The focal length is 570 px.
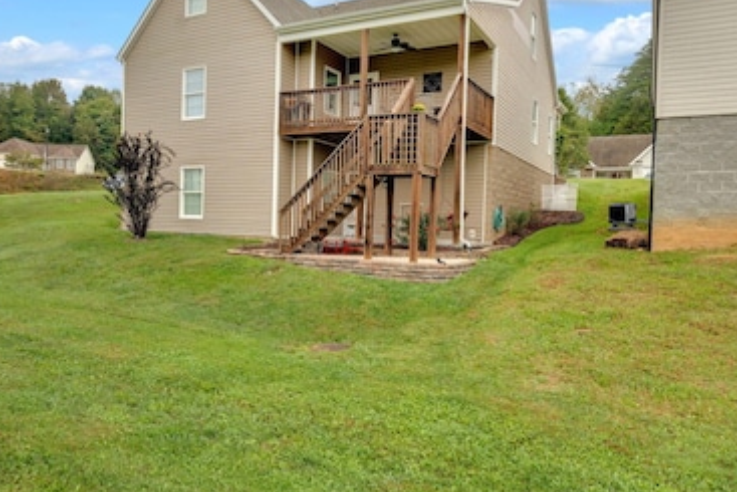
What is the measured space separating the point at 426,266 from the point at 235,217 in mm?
6897

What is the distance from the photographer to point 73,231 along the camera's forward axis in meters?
17.2

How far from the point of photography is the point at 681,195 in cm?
1131

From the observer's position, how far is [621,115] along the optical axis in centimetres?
5306

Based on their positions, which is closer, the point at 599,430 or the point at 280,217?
the point at 599,430

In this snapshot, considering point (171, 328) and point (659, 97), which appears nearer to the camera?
point (171, 328)

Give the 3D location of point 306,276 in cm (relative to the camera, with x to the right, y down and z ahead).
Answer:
(-125, 58, 1098)

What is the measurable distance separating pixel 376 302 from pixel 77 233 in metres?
11.8

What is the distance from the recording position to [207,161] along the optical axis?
16188mm

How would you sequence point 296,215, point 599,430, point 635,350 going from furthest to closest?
1. point 296,215
2. point 635,350
3. point 599,430

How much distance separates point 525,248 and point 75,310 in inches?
388

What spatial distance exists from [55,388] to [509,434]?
12.9 ft

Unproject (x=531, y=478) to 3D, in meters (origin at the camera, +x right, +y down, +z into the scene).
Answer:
(1.05, 1.53, 3.85)

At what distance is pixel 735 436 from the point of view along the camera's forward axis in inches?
189

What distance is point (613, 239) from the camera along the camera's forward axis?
1241cm

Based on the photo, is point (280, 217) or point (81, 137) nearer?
point (280, 217)

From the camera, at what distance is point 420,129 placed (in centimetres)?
1183

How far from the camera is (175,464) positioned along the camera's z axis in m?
3.63

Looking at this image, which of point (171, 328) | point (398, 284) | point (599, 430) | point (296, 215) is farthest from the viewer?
point (296, 215)

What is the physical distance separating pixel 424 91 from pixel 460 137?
3187mm

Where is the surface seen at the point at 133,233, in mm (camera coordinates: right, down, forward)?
(-6765, -353, 15675)

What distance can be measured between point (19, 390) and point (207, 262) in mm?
7730

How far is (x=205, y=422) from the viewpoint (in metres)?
4.37
